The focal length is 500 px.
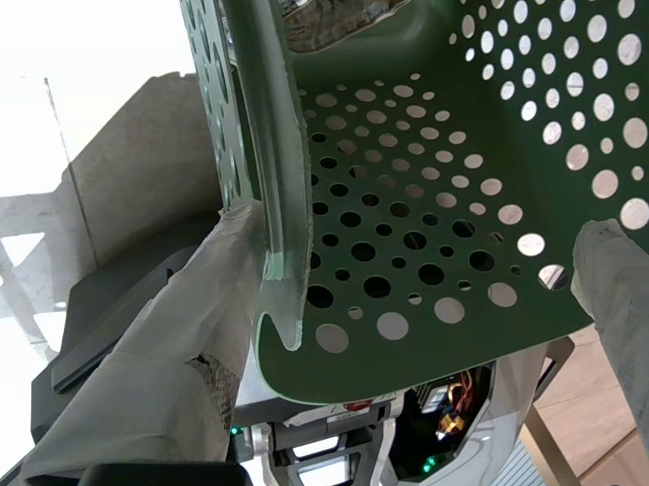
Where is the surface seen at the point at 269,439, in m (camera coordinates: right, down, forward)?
(-0.056, 0.204, 0.516)

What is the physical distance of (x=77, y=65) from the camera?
455mm

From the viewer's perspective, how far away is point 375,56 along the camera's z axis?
39.4 cm

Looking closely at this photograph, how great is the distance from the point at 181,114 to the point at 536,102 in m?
0.350

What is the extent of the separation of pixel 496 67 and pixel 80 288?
0.490m

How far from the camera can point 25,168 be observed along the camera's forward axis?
1.642 ft

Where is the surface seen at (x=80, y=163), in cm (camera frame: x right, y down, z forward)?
(-23.7, -7.8, 51.2)

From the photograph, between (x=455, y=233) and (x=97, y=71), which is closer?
(x=455, y=233)

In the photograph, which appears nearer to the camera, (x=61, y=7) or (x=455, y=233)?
(x=455, y=233)

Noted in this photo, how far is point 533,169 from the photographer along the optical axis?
29.8cm

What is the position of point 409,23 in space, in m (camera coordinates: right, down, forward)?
(0.068, -0.175, 0.388)

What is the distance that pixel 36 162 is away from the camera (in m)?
0.500

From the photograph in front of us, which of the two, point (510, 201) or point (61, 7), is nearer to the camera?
point (510, 201)

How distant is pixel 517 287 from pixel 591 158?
8.7cm

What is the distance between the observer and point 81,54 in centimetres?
45.0

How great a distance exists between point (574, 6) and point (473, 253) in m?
0.148

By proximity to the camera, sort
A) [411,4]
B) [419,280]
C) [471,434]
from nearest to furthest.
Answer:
[419,280] → [411,4] → [471,434]

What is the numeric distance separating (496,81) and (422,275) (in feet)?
0.521

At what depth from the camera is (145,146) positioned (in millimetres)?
522

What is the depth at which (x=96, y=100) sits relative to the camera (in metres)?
0.479

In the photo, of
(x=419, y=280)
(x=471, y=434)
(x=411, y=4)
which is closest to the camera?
(x=419, y=280)

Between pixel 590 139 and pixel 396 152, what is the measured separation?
121 mm

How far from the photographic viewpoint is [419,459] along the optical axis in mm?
643
